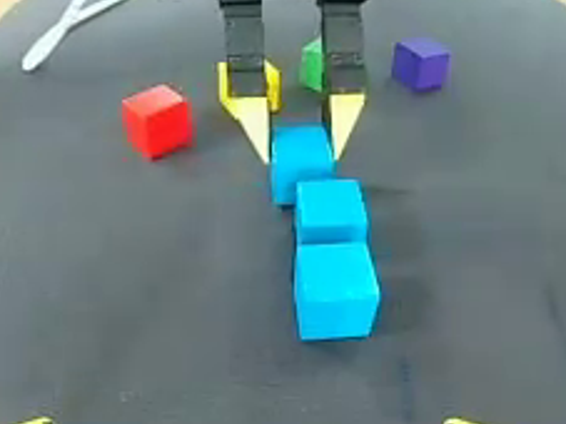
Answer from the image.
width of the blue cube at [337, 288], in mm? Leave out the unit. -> 33
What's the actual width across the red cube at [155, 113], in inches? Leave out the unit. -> 1.7
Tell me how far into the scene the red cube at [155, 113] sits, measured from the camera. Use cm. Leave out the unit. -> 29.4
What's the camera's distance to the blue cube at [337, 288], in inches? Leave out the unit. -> 8.2
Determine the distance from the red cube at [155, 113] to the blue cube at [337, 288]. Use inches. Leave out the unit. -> 6.2
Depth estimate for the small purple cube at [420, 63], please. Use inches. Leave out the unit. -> 14.0
